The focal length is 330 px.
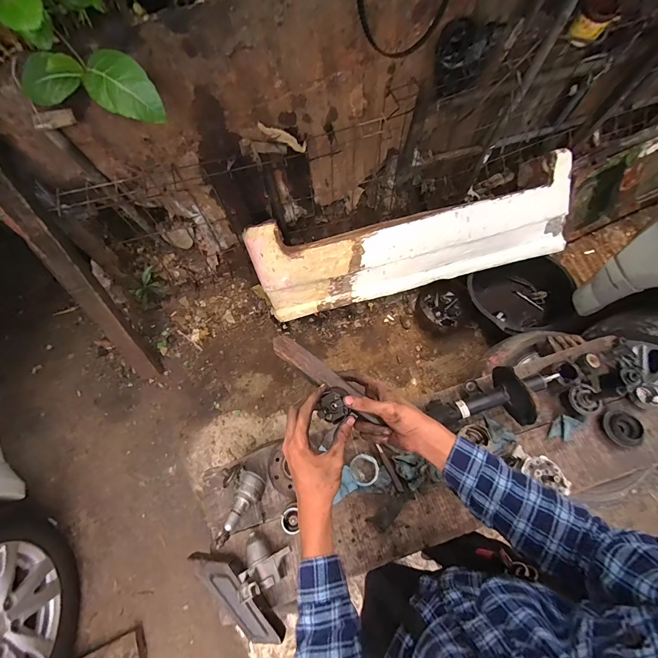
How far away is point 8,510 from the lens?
97.3 centimetres

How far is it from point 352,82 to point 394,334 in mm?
973

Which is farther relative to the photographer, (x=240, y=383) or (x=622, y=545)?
(x=240, y=383)

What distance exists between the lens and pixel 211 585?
0.70 m

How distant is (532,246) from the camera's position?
147.4 cm

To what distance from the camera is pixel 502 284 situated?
162.5cm

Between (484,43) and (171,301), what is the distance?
147.5 centimetres

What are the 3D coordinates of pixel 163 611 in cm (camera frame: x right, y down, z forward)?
(-55.5, 94.7, 109.3)

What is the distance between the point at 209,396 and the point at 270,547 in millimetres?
783

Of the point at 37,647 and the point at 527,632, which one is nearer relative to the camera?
the point at 527,632

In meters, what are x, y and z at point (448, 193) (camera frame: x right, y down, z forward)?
(0.582, -0.661, 1.591)

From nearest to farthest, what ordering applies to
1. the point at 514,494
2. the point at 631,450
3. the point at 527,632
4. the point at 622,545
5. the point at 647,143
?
1. the point at 527,632
2. the point at 622,545
3. the point at 514,494
4. the point at 631,450
5. the point at 647,143

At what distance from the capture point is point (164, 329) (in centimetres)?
149.0

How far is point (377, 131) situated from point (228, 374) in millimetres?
1131

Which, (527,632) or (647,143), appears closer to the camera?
(527,632)

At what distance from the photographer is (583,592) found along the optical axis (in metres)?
0.35

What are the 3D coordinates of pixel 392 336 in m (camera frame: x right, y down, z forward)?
(0.296, 0.037, 1.519)

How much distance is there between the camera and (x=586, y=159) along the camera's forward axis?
1.49 m

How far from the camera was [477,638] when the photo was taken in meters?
0.29

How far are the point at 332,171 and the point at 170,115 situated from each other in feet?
1.89

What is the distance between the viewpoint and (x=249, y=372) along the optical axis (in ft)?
4.80

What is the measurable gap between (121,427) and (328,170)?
1331 millimetres

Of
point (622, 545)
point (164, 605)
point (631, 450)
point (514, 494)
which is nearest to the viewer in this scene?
point (622, 545)
